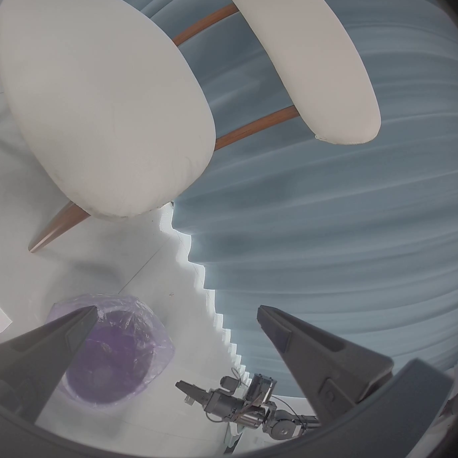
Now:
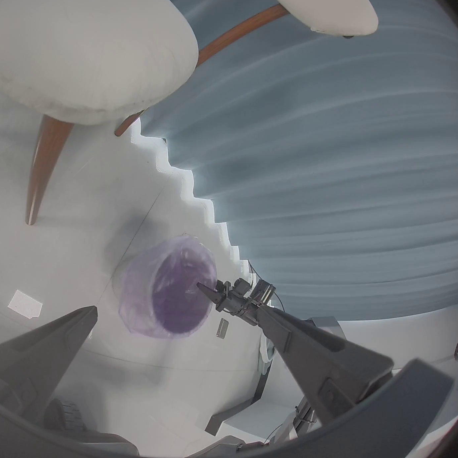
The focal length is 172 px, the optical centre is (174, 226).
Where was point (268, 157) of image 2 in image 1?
[262, 237]
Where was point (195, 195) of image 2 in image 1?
[190, 259]
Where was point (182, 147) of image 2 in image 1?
[186, 214]
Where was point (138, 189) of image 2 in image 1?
[138, 244]
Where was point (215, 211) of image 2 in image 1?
[205, 277]
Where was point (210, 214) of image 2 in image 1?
[200, 279]
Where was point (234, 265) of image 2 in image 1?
[216, 333]
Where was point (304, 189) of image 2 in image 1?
[292, 270]
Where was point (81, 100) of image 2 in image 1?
[113, 209]
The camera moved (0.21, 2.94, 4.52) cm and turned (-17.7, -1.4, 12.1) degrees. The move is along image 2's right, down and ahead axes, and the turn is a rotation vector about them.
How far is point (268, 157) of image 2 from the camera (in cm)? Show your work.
In image 1: (262, 237)
Lens distortion: too large to triangulate
Depth by eye ≈ 59.3 cm
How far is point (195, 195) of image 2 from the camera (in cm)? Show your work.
In image 1: (190, 259)
Lens distortion: small
Corrected for the turn = (190, 259) rotated by (17.7, 1.4, -12.1) degrees = (195, 201)
Disparity in y = 201 - 195 = 6 px, too small to triangulate
Depth by eye ≈ 87.6 cm
